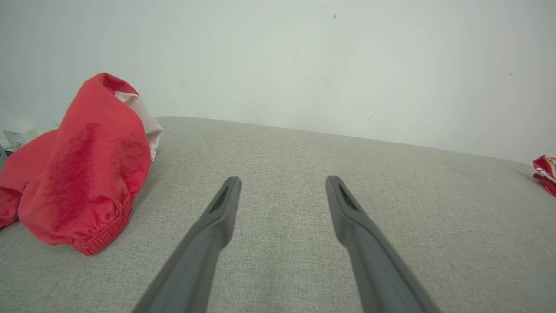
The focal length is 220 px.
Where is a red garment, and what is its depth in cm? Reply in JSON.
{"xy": [74, 174], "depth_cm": 16.6}
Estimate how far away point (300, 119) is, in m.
0.712
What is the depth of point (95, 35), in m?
0.599
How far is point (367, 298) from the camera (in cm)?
6.2
